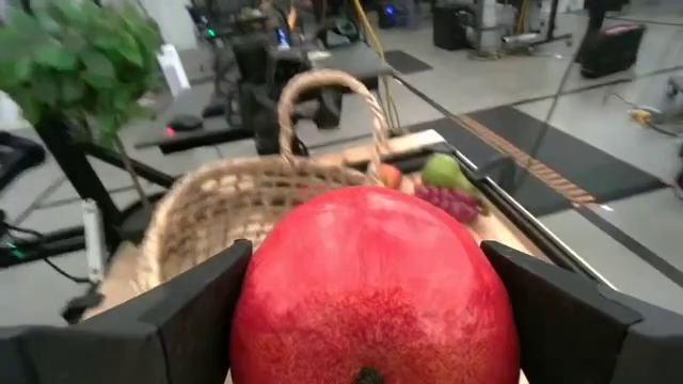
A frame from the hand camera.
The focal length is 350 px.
How much farther point [152, 136] is than point [362, 203] from the camera: 0.95 m.
The depth of point [21, 265] is 0.78 m.
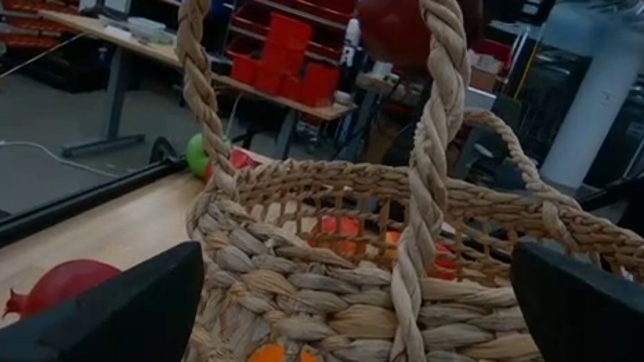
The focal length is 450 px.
How much farther point [581, 166] is than point [371, 311] from the camera: 5.01 m.
The depth of point [303, 111] is 2.27 m.
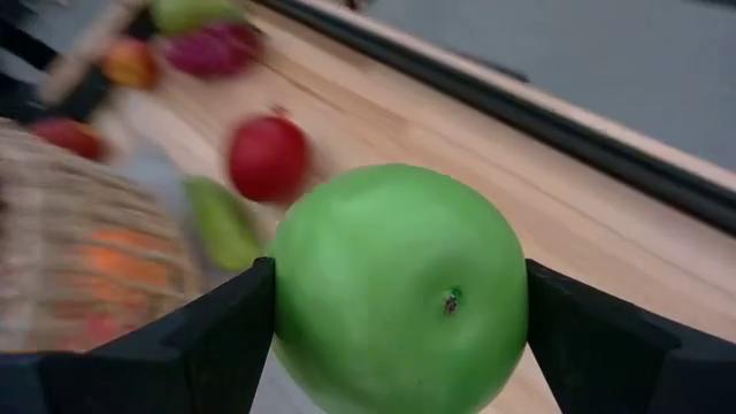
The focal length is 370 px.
How much farther point [225, 75] is than point [315, 138] from the camera: 0.08 m.
The depth of point [464, 185] is 0.10 m.
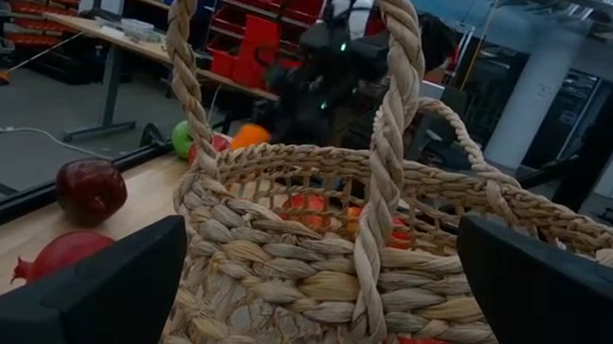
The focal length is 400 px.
How much farther point [112, 1] is than point [130, 238] from the camera: 4.87 m.
The depth of point [564, 88] is 5.09 m.
